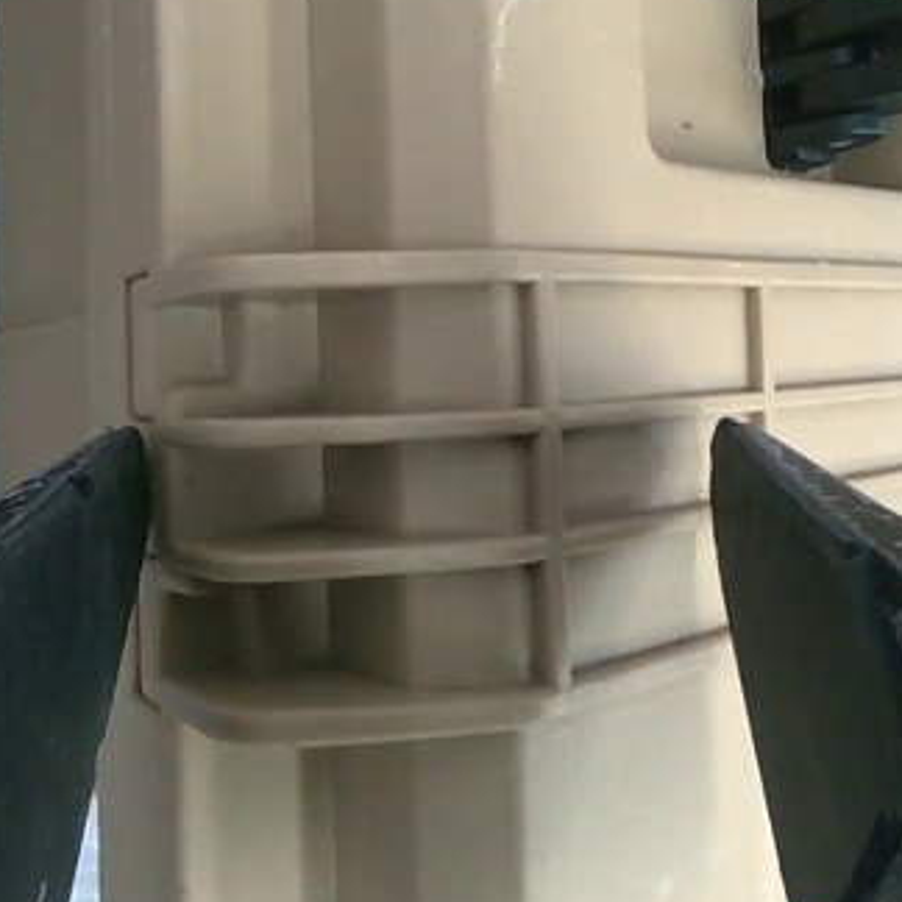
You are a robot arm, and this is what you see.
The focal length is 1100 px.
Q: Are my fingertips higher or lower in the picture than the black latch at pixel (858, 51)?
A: lower
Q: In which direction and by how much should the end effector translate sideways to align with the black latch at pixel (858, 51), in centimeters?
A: right 8 centimeters
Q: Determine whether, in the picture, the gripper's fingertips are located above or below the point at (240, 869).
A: above
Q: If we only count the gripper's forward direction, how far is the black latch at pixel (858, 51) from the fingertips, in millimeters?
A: 81 millimeters
